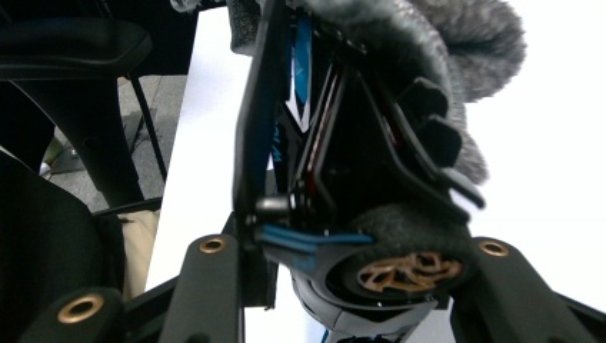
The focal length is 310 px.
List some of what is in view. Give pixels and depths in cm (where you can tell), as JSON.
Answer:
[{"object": "blue-and-black gadget", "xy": [336, 177], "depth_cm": 6.8}, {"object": "grey cloth", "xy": [458, 43]}]

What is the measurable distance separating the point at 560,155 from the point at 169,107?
148.4 centimetres

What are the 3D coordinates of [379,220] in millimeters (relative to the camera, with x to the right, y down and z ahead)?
(16, 10, 63)

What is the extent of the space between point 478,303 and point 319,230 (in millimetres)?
35

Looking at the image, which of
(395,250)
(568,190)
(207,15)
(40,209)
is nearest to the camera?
(395,250)

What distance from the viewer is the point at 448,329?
0.156 meters

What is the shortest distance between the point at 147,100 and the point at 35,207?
4.532 feet

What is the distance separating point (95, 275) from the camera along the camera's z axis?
0.249 meters

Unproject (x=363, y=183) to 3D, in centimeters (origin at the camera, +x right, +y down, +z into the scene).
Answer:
(1.3, 0.3, 6.7)

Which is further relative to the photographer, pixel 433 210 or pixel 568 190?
pixel 568 190

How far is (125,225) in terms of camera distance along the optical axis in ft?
1.089

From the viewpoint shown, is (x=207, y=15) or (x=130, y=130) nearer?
(x=207, y=15)

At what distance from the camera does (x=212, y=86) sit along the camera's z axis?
12.38 inches

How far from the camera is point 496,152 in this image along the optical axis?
0.230 m

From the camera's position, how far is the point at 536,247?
0.180 m

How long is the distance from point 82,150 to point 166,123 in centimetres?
99.9

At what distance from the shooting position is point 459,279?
6.7cm

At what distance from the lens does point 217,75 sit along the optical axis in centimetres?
32.7
